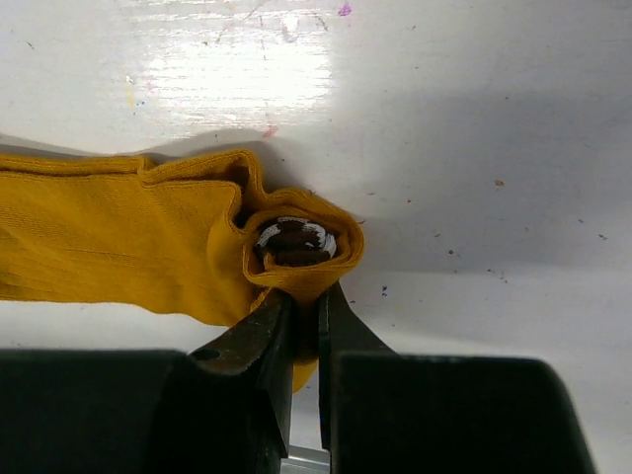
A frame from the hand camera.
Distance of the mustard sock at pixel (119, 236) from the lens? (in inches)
6.4
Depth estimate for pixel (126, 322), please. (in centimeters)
21.7
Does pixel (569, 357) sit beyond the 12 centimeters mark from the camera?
yep
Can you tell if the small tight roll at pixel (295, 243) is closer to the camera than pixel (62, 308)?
yep
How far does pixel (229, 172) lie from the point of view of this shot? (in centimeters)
13.3
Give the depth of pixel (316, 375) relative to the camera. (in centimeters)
21.3
